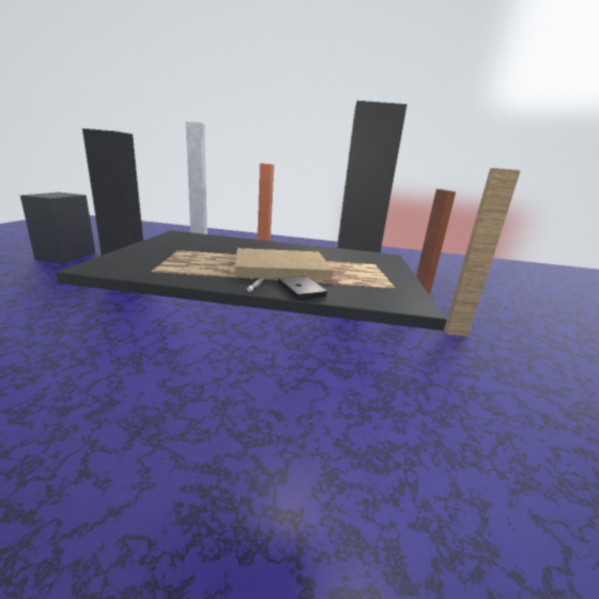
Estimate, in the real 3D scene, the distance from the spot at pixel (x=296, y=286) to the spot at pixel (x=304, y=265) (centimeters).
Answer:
Roughly 11 cm
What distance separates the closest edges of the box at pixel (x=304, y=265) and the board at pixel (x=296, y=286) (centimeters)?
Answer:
Roughly 1 cm
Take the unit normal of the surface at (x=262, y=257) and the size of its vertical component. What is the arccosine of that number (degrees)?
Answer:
Roughly 0°
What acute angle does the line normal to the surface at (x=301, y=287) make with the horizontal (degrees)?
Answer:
Roughly 89°
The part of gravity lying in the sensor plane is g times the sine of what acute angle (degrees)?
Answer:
Roughly 68°
